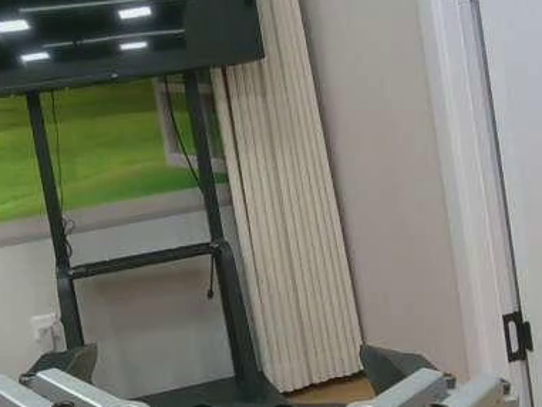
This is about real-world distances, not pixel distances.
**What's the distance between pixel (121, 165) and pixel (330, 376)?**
~105 cm

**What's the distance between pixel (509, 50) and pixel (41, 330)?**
~162 cm

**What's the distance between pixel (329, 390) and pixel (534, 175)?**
~98 cm

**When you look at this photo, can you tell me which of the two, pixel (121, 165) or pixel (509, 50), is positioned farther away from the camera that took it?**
Pixel (121, 165) is more distant.

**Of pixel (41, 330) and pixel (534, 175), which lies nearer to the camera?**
Pixel (534, 175).

